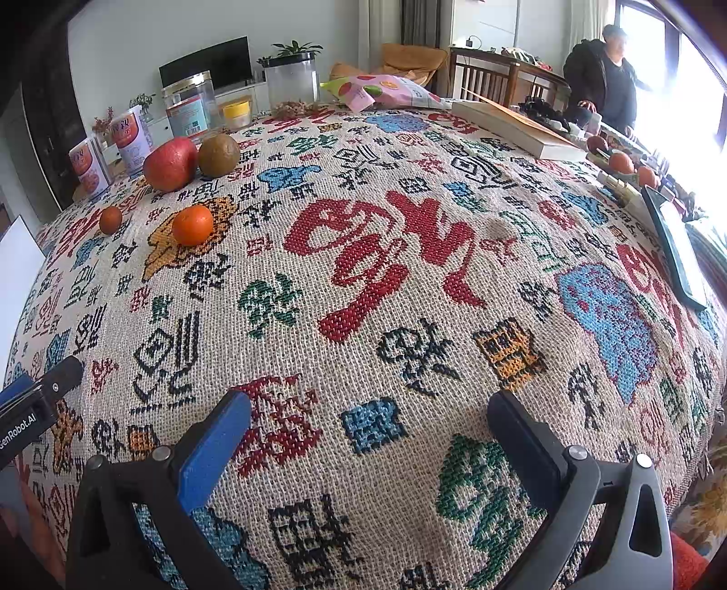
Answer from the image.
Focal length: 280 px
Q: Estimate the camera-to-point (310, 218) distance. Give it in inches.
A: 7.3 inches.
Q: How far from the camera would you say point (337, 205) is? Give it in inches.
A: 7.6 inches.
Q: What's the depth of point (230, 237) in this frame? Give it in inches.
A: 7.0 inches.
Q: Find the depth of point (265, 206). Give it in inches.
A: 7.5 inches.
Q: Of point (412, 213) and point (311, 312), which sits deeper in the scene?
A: Point (412, 213).
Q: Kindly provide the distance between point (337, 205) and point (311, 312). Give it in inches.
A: 3.8 inches.
